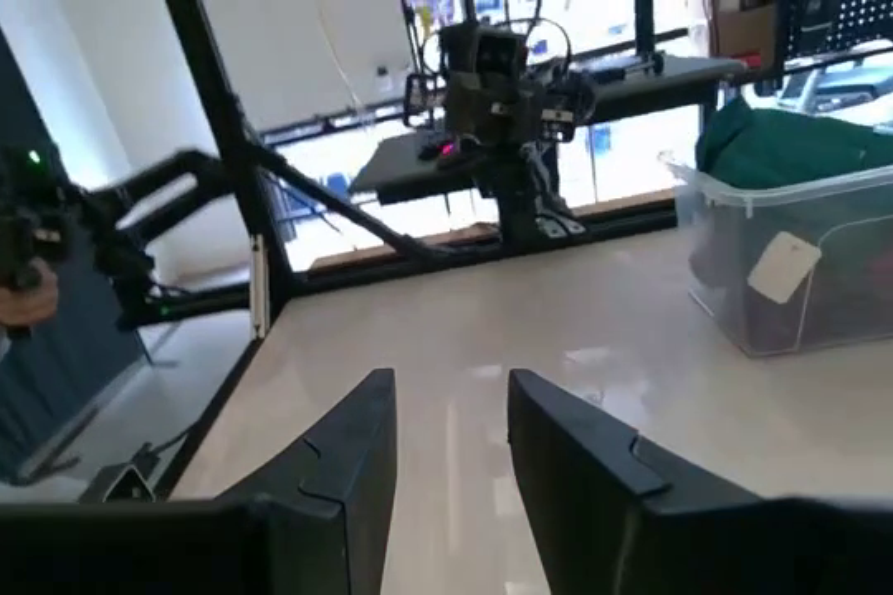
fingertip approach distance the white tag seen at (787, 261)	29.9 centimetres
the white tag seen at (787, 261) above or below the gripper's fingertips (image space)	above
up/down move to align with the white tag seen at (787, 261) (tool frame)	6.1 centimetres down
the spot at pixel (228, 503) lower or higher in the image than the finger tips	lower
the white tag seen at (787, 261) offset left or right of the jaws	28.7 centimetres right
